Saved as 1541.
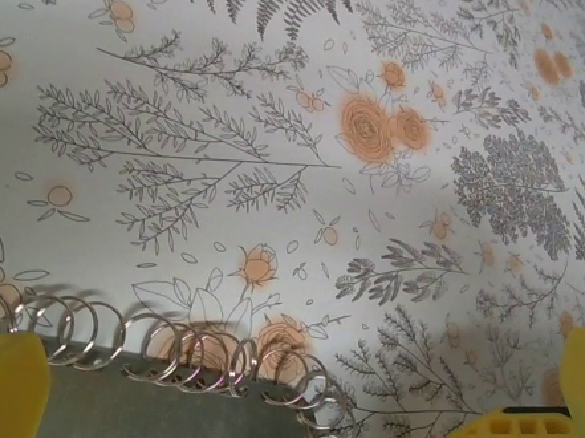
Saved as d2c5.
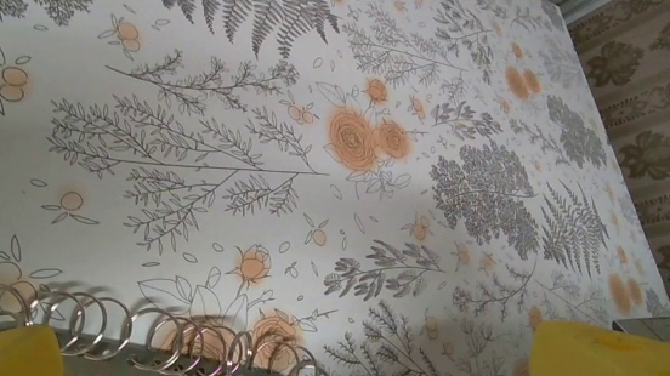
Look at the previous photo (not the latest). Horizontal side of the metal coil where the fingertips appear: right
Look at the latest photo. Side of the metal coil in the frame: left.
